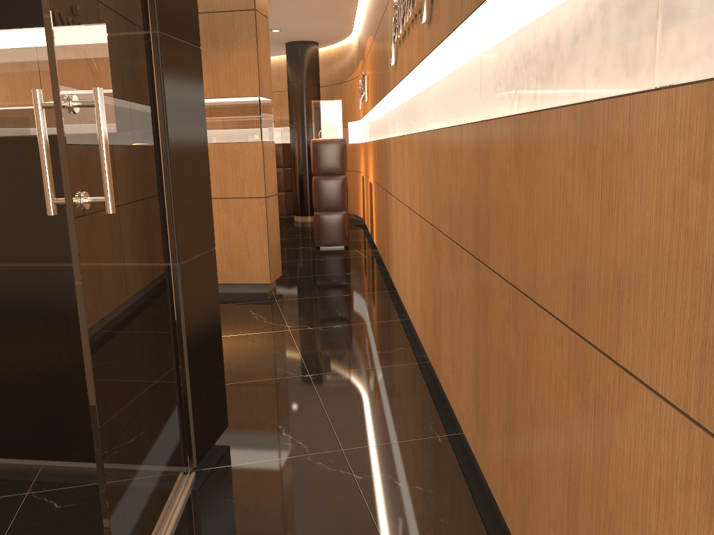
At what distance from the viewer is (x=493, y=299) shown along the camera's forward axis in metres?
2.15

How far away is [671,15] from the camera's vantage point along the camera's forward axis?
0.99 metres

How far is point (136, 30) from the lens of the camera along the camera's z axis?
210 cm

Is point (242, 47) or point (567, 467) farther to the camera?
point (242, 47)

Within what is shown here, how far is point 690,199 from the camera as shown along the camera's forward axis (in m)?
0.95

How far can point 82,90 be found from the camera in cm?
163

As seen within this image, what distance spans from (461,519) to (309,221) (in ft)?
32.2

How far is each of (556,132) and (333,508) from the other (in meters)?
1.64

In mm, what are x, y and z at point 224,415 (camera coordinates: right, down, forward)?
(-632, 708, 2956)

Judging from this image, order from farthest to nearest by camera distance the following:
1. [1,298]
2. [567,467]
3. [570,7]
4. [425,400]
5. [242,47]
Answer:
[242,47], [425,400], [1,298], [567,467], [570,7]

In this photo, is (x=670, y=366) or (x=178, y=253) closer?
(x=670, y=366)

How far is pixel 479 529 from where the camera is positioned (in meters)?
2.23

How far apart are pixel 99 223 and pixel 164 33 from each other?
998mm

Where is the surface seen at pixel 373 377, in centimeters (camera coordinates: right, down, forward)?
(10, 66, 374)

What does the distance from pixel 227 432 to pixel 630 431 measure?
2277 millimetres

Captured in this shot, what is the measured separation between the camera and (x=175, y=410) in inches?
95.7

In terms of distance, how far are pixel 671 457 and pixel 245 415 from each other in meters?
2.53

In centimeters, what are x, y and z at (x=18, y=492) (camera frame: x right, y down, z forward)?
(-140, 94, 256)

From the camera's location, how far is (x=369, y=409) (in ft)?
10.8

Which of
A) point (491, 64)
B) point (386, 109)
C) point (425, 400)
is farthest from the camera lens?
point (386, 109)

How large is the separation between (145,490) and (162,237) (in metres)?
0.90

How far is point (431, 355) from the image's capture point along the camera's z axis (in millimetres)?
3605
